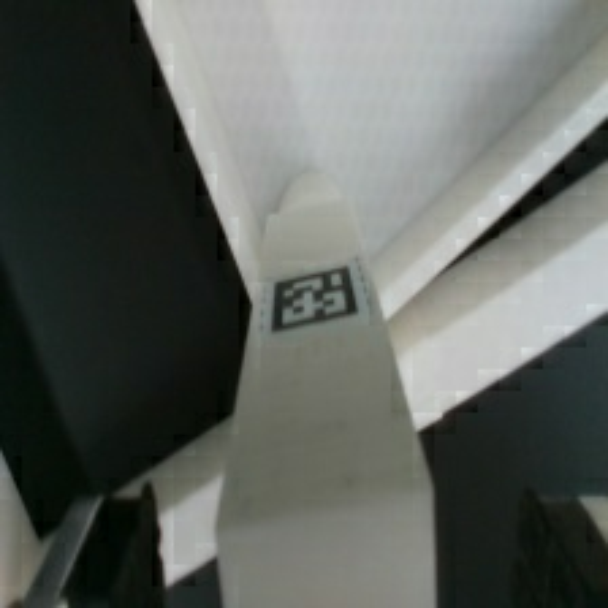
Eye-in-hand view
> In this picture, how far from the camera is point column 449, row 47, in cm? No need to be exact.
17cm.
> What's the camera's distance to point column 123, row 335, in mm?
199mm.
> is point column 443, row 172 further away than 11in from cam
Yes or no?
No.
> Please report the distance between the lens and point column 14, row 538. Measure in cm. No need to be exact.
21cm.
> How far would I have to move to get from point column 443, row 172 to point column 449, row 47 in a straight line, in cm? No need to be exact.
3cm.
